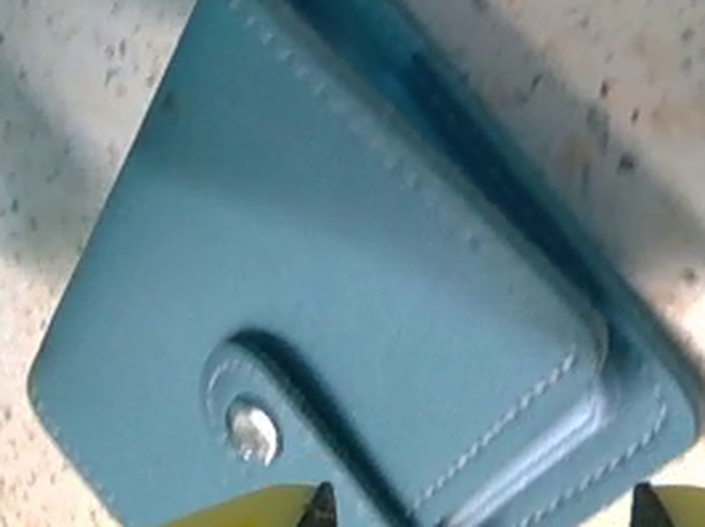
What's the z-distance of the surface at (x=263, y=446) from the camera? Approximately 14.9 centimetres
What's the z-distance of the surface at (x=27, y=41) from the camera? Approximately 20.1 centimetres
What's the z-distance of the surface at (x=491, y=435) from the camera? Approximately 12.3 centimetres
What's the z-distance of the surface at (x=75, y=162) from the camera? Approximately 20.1 centimetres
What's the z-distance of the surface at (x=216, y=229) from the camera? Approximately 14.2 centimetres
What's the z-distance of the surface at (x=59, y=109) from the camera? Approximately 20.0 centimetres
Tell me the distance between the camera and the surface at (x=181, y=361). Approximately 15.9 centimetres
